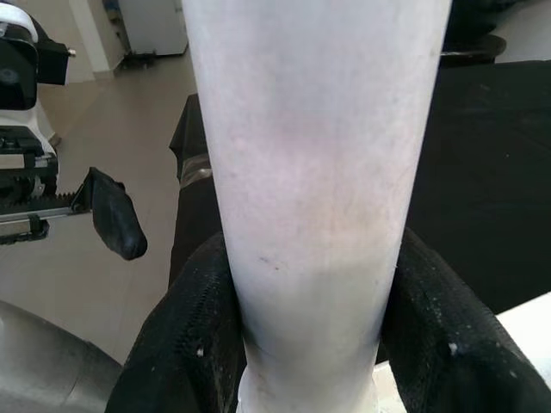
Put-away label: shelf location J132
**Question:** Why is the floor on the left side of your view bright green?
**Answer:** It isn't green; it's greyish beige.

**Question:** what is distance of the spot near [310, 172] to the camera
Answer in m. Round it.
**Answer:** Measured from the camera, the spot near [310, 172] is 0.05 m away.

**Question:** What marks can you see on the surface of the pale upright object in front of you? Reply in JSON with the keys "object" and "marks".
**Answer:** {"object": "pale upright object", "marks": "small dark specks and faint smudges"}

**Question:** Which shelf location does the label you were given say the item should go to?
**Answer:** The label says it should go to shelf location J132.

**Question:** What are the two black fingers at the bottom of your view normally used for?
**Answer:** They are normally used for gripping and holding objects.

